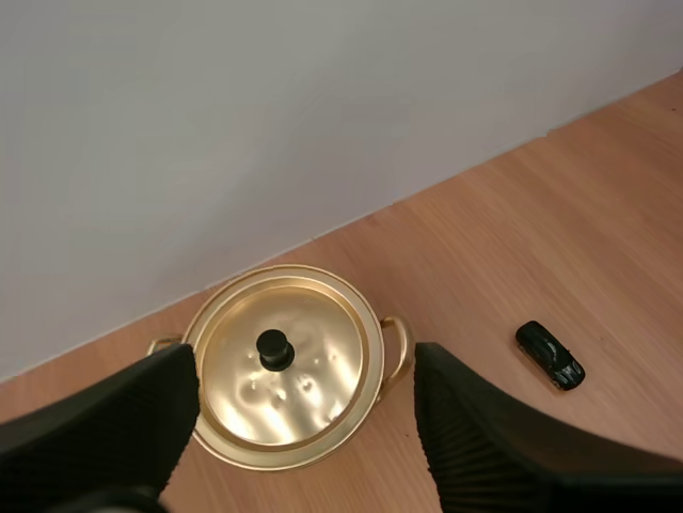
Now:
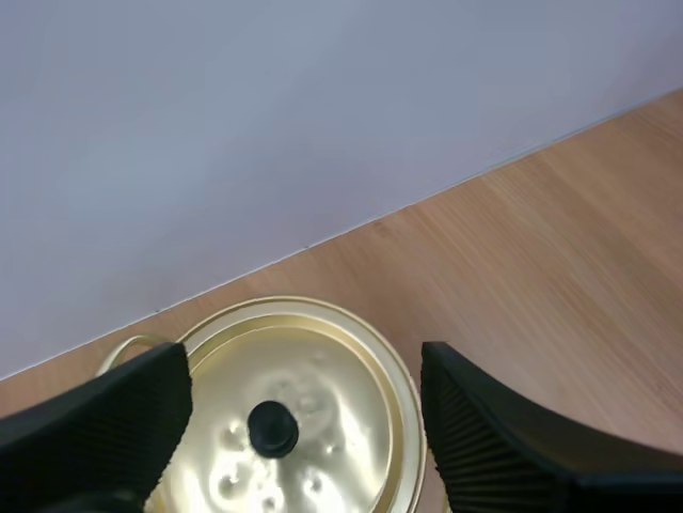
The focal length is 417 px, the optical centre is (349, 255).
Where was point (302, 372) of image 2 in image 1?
[299, 315]
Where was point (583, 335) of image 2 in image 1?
[538, 295]
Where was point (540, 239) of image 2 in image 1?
[507, 222]
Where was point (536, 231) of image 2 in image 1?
[503, 216]
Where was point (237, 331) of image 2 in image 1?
[253, 290]
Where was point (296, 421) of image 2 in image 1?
[291, 344]
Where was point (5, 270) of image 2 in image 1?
[100, 249]
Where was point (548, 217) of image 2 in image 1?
[515, 204]
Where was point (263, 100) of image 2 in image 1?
[263, 125]
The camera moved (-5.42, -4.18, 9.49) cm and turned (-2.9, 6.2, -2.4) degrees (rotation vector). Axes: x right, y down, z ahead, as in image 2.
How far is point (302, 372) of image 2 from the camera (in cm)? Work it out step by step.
Same point in image 1: (299, 315)
Lens distortion: small
Without the rotation = (299, 315) rotated by (2.9, -6.2, 2.4) degrees = (251, 291)
Parallax in y = 291 - 372 = -81 px
Pixels from centre = 291 - 255 = 36 px
Depth = (focal length * move down - pixels from centre * move ahead) / parallax = (417 * (-4.18) - 36 * 9.49) / (-81) = (-1743.06 - 341.64) / (-81) = -2084.7 / (-81) = 25.7 cm
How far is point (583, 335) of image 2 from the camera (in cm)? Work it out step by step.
Same point in image 1: (538, 295)
Lens distortion: small
Without the rotation = (538, 295) rotated by (2.9, -6.2, 2.4) degrees = (484, 279)
Parallax in x = 484 - 583 = -99 px
Pixels from centre = 484 - 349 = 135 px
Depth = (focal length * move right - pixels from centre * move ahead) / parallax = (417 * (-5.42) - 135 * 9.49) / (-99) = (-2260.14 - 1281.15) / (-99) = -3541.29 / (-99) = 35.8 cm
